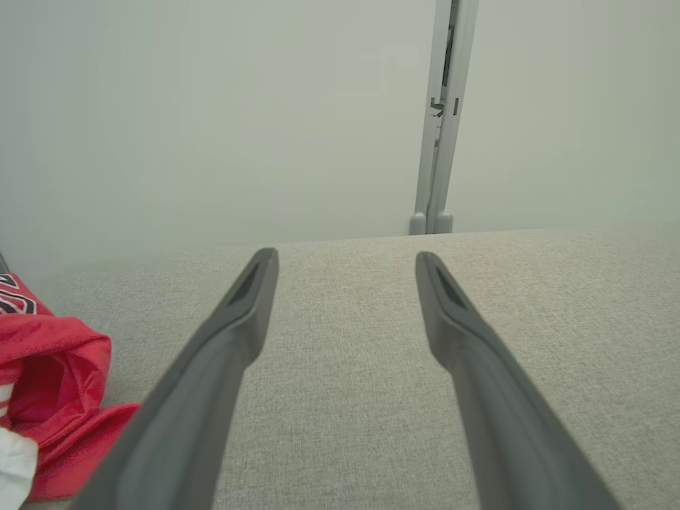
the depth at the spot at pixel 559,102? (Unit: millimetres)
Roughly 748 millimetres from the viewpoint.
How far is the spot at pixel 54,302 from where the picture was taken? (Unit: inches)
That's 13.5 inches.
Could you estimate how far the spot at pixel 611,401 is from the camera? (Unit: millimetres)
235 millimetres or so.
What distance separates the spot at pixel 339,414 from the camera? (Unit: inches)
I'd estimate 9.0 inches.
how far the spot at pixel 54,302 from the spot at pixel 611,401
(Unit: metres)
Around 0.491 metres, point to point.
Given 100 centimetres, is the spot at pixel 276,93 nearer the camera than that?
yes
